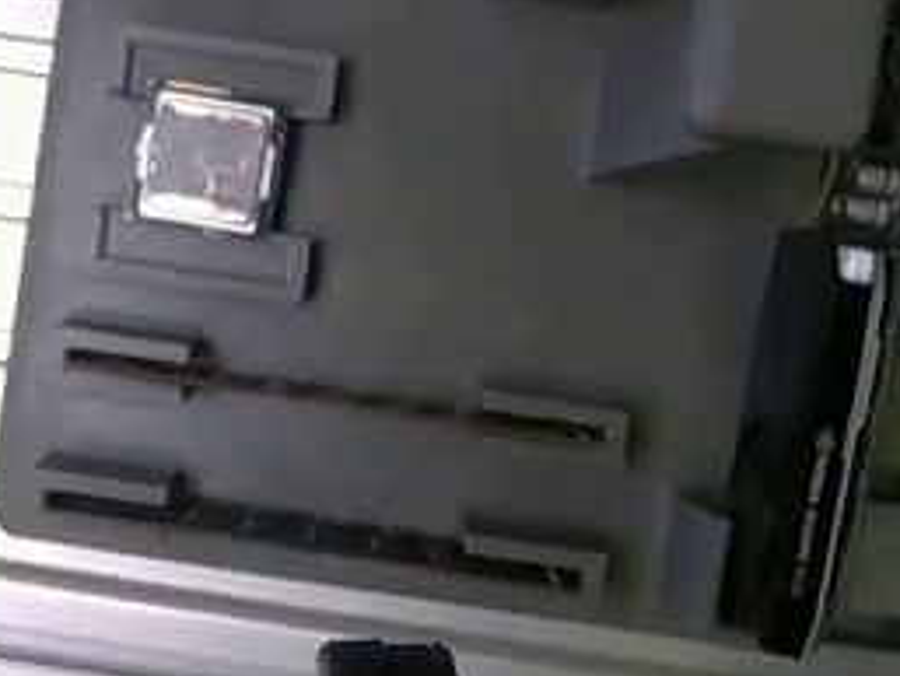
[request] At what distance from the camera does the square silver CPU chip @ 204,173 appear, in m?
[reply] 0.351
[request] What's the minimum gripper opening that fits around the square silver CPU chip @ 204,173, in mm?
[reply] 36
